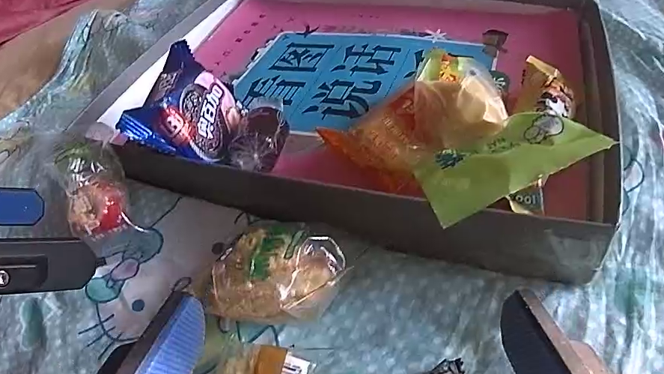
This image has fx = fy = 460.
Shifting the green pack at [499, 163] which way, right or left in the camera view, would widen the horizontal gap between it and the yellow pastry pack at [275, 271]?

right

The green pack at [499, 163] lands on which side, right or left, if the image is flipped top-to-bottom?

right

